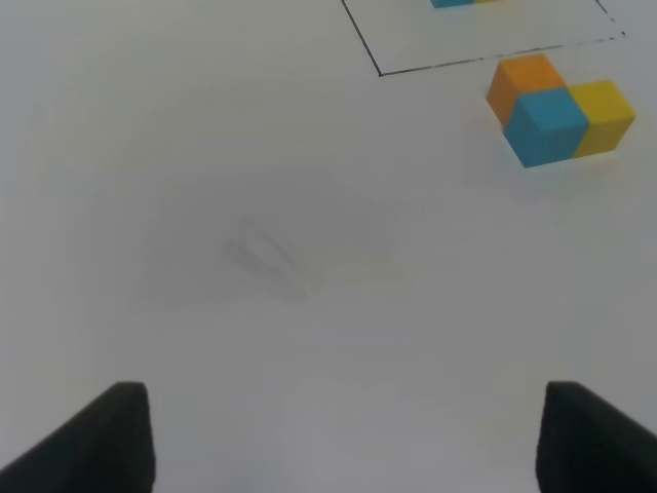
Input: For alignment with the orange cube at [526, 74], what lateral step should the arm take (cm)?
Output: Roughly 14.4 centimeters to the right for the orange cube at [526, 74].
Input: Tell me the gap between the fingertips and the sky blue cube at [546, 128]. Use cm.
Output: approx 37.3 centimeters
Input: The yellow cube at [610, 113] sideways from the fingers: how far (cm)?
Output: Around 19.7 centimeters to the right.
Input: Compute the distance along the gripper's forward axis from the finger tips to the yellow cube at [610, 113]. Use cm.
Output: 35.2 centimeters or so.
